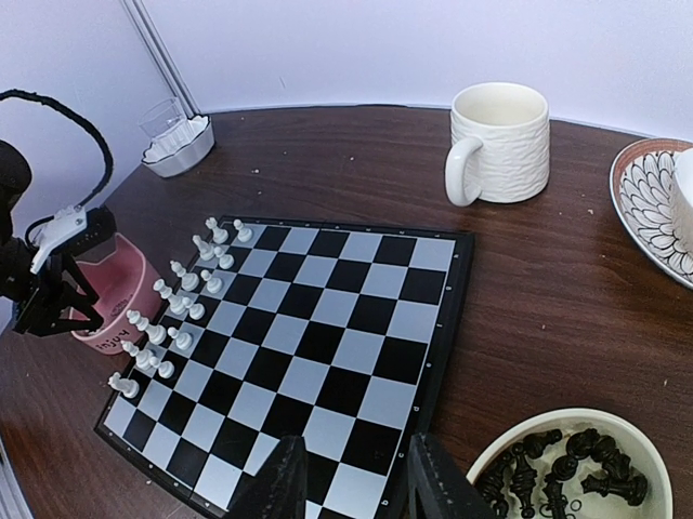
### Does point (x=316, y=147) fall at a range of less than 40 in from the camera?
yep

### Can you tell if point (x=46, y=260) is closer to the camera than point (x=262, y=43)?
yep

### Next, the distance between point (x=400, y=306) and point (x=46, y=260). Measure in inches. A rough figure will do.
13

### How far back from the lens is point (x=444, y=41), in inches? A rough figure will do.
17

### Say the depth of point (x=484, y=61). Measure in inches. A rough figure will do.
16

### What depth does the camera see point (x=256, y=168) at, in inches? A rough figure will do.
20

